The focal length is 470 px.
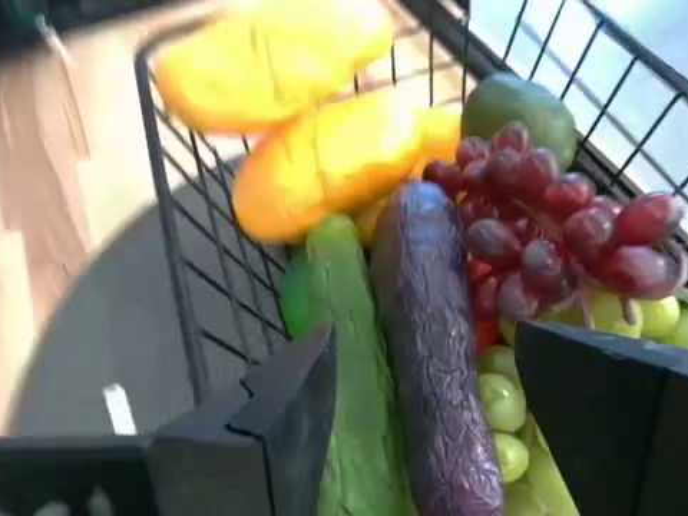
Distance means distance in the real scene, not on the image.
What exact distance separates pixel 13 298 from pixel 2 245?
0.049m

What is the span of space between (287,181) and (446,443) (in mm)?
145

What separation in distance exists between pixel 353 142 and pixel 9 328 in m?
0.248

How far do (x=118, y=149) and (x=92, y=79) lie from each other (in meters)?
0.100

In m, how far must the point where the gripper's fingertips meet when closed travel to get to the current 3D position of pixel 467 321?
0.063

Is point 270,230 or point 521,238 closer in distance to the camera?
point 521,238

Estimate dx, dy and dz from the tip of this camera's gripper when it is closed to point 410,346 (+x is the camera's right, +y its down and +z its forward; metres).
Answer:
(0.003, 0.012, 0.056)

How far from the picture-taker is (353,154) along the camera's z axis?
9.12 inches

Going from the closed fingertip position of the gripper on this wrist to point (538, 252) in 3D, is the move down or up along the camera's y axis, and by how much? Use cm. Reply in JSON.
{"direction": "up", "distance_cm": 2.1}

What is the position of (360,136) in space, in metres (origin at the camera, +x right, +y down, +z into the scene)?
(0.009, -0.061, 0.234)

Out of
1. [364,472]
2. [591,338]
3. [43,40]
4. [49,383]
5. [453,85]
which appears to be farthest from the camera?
[43,40]

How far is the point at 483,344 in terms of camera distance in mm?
179

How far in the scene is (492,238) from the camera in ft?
0.568

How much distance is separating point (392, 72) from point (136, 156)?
8.47 inches

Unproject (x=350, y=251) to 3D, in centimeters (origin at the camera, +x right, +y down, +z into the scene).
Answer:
(0.4, -0.3, 21.8)

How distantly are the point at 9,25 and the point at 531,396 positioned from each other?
54.8 centimetres

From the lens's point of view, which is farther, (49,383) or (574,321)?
(49,383)

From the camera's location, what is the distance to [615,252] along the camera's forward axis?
0.148 meters

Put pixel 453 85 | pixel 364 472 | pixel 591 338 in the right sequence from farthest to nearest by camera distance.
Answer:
pixel 453 85, pixel 364 472, pixel 591 338

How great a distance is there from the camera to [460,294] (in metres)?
0.171

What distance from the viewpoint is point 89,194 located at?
0.363 meters

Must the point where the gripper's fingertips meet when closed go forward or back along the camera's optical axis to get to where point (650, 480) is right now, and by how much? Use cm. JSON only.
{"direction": "back", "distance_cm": 4.9}

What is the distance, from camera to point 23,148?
1.298 feet

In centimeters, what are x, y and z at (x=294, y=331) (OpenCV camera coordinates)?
(-2.4, 3.7, 23.9)

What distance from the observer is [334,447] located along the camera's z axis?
161 mm

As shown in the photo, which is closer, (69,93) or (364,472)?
(364,472)

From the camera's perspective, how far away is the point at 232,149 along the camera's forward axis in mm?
376
